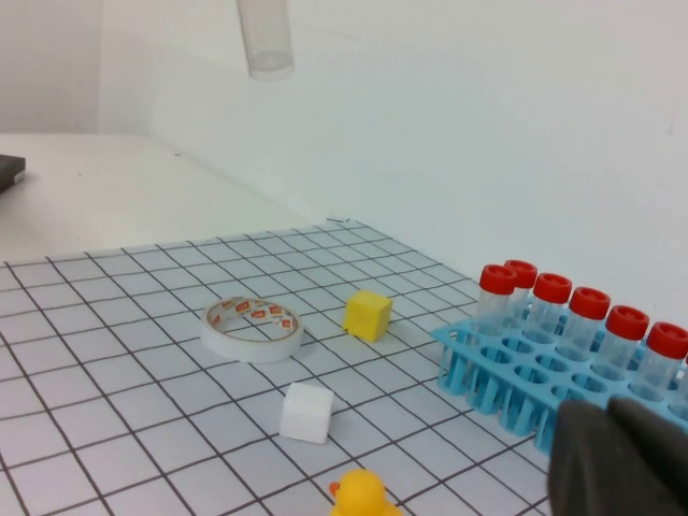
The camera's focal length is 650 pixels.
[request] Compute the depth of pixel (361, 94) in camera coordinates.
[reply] About 916 millimeters.
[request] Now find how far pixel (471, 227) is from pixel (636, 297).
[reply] About 216 millimeters.
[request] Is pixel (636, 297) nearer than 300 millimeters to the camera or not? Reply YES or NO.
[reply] NO.
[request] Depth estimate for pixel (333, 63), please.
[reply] About 946 millimeters.
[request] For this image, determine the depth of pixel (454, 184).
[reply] About 827 millimeters.
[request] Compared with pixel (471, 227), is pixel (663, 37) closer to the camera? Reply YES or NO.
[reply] YES.
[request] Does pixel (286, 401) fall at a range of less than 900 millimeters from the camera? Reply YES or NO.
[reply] YES.
